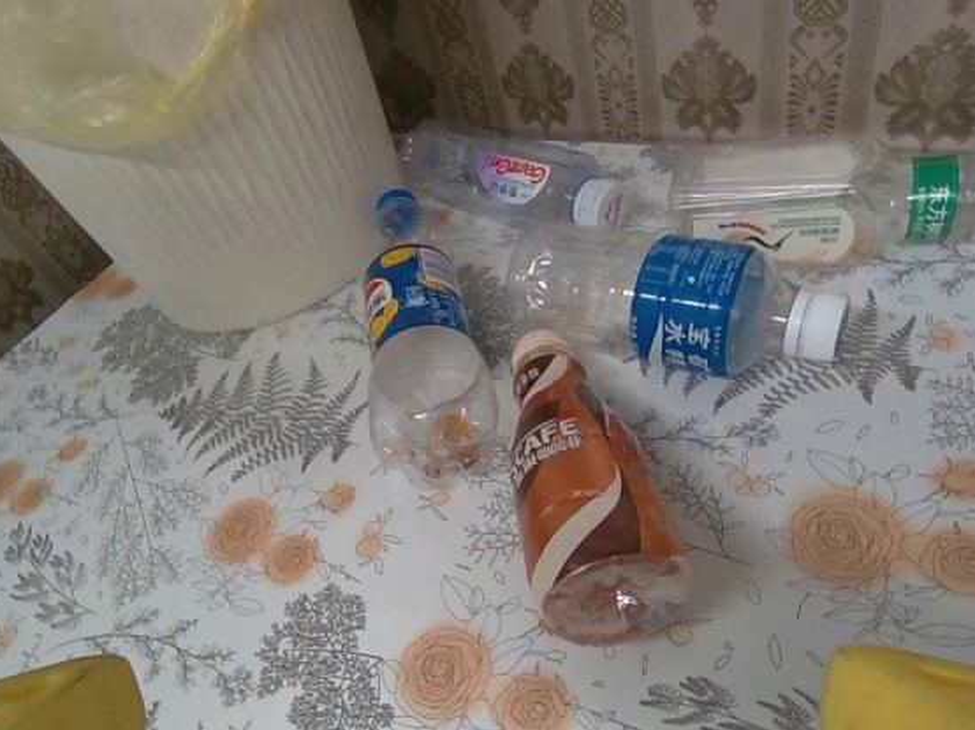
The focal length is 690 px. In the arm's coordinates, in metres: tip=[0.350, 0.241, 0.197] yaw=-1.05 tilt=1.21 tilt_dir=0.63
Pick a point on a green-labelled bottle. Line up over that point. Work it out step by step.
Green-labelled bottle: at (909, 192)
Where the gripper would land: below the image
Offset right in the image ≈ 0.186 m
Offset up in the image ≈ 0.267 m
Image right, in the arm's axes = (cos(yaw), sin(yaw)) = (cos(-1.05), sin(-1.05)) = (0.498, -0.867)
Image up, in the arm's axes = (-sin(yaw), cos(yaw)) = (0.867, 0.498)
Move = offset right × image right + offset up × image up = 0.186 × (0.498, -0.867) + 0.267 × (0.867, 0.498) = (0.324, -0.028) m
New position = tip + move = (0.350, 0.241) + (0.324, -0.028) = (0.674, 0.213) m
Distance to move = √(0.324² + (-0.028)²) = 0.325 m
Already lined up (within 0.02 m)? 0.325 ≥ 0.02, so no
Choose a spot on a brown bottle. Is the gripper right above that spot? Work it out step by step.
Brown bottle: at (595, 502)
Where the gripper would land: below the image
Offset right in the image ≈ 0.012 m
Offset up in the image ≈ 0.109 m
Image right, in the arm's axes = (cos(yaw), sin(yaw)) = (cos(-1.05), sin(-1.05)) = (0.498, -0.867)
Image up, in the arm's axes = (-sin(yaw), cos(yaw)) = (0.867, 0.498)
Move = offset right × image right + offset up × image up = 0.012 × (0.498, -0.867) + 0.109 × (0.867, 0.498) = (0.100, 0.044) m
New position = tip + move = (0.350, 0.241) + (0.100, 0.044) = (0.450, 0.285) m
Distance to move = √(0.100² + 0.044²) = 0.109 m
Lined up (within 0.02 m)? 0.109 ≥ 0.02, so no
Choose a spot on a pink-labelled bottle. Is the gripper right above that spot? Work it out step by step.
Pink-labelled bottle: at (513, 173)
Where the gripper would land: below the image
Offset right in the image ≈ -0.005 m
Offset up in the image ≈ 0.371 m
Image right, in the arm's axes = (cos(yaw), sin(yaw)) = (cos(-1.05), sin(-1.05)) = (0.498, -0.867)
Image up, in the arm's axes = (-sin(yaw), cos(yaw)) = (0.867, 0.498)
Move = offset right × image right + offset up × image up = -0.005 × (0.498, -0.867) + 0.371 × (0.867, 0.498) = (0.319, 0.189) m
New position = tip + move = (0.350, 0.241) + (0.319, 0.189) = (0.669, 0.430) m
Distance to move = √(0.319² + 0.189²) = 0.371 m
Lined up (within 0.02 m)? 0.371 ≥ 0.02, so no
